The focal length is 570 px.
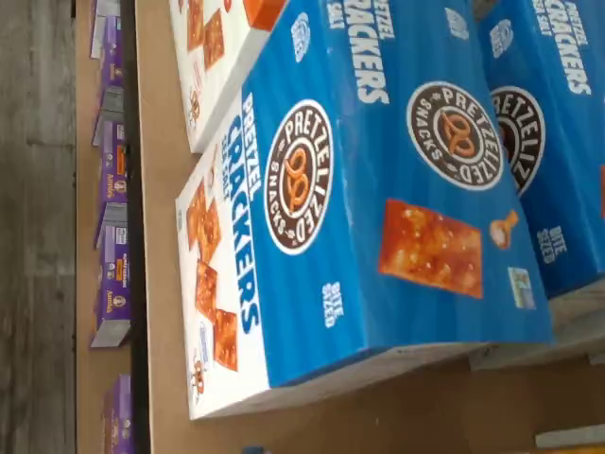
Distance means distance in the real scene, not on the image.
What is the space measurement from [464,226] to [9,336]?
3.202 ft

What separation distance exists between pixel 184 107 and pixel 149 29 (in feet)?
0.232

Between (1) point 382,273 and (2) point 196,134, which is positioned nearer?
(1) point 382,273

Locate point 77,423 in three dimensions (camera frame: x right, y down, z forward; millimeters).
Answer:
(-363, 290, 896)

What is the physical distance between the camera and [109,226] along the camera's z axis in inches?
32.31

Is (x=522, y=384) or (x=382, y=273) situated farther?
(x=522, y=384)

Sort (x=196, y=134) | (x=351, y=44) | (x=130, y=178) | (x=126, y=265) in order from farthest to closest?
1. (x=126, y=265)
2. (x=130, y=178)
3. (x=196, y=134)
4. (x=351, y=44)

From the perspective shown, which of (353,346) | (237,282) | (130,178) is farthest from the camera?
(130,178)

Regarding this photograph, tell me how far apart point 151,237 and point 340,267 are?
223mm

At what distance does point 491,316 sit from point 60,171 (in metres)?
1.088

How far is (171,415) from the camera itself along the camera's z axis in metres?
0.330

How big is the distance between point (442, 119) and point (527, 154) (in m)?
0.070

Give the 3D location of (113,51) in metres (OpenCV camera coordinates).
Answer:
(-0.318, -0.300, 0.928)

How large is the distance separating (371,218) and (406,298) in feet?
0.086

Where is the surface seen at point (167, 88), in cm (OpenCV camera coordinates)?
(-10.3, -10.7, 41.3)

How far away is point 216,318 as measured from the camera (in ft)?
0.934

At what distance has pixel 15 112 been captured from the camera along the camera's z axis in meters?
1.115

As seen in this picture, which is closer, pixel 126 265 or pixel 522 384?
pixel 522 384

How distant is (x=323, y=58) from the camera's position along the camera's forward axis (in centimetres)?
19.6

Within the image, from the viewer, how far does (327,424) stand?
0.366 m

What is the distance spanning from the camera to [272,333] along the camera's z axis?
0.220 meters

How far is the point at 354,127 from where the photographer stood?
0.181 metres

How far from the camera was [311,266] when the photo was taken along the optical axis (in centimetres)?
19.4
